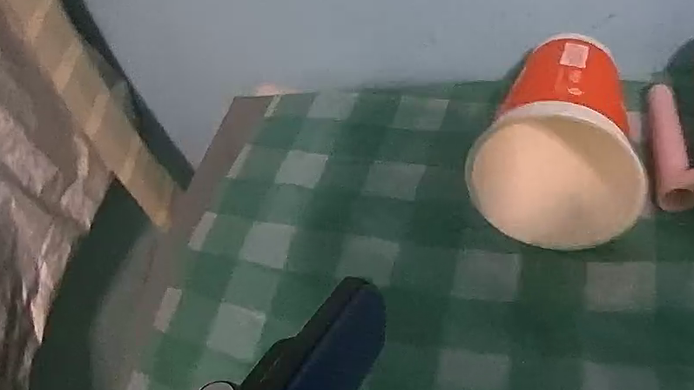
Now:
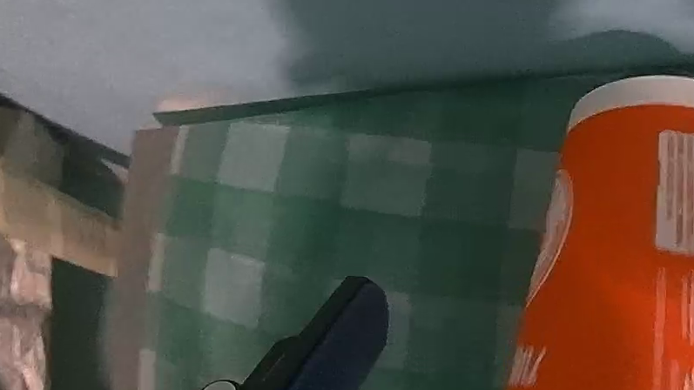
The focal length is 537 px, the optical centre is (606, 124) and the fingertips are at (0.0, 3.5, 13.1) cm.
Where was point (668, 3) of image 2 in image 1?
[576, 21]
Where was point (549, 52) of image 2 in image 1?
[510, 56]
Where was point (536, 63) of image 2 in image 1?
[502, 65]
